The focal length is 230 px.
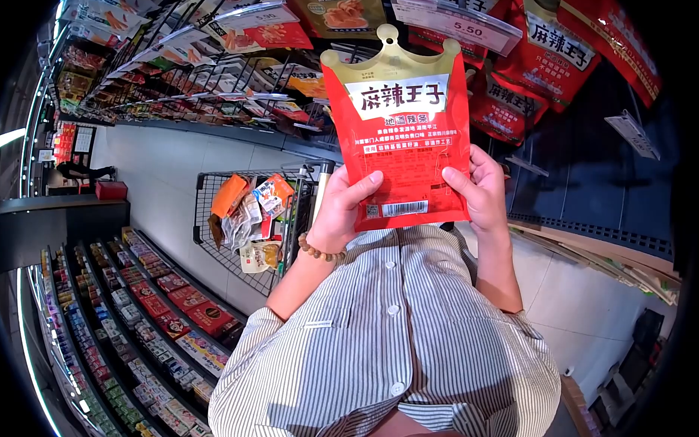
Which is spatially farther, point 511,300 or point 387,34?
point 511,300

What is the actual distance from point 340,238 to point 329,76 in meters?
0.217

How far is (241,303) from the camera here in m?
1.751

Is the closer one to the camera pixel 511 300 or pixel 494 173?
pixel 494 173

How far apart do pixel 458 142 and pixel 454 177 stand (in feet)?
0.156

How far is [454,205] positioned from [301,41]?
48.9 centimetres

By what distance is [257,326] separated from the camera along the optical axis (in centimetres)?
31.6

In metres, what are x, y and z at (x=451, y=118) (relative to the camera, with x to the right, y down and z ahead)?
(0.131, -0.126, 0.252)

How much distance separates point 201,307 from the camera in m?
1.557

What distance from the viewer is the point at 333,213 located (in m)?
0.289

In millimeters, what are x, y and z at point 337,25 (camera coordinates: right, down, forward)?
(-18, -413, 363)

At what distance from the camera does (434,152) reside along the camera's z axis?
267mm

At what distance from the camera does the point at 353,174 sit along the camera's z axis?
0.966ft

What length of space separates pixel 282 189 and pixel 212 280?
1648 mm

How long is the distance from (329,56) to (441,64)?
139 mm

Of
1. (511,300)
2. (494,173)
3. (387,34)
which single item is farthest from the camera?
(511,300)

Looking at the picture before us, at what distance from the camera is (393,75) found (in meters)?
0.238

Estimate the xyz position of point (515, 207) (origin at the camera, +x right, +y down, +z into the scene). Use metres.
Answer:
(0.555, -0.039, 0.621)

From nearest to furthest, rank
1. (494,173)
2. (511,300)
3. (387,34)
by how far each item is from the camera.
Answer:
(387,34) < (494,173) < (511,300)

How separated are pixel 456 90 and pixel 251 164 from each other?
1.674m

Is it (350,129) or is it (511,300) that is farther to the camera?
(511,300)

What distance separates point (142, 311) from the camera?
3.947 feet

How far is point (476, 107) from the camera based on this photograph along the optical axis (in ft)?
1.947
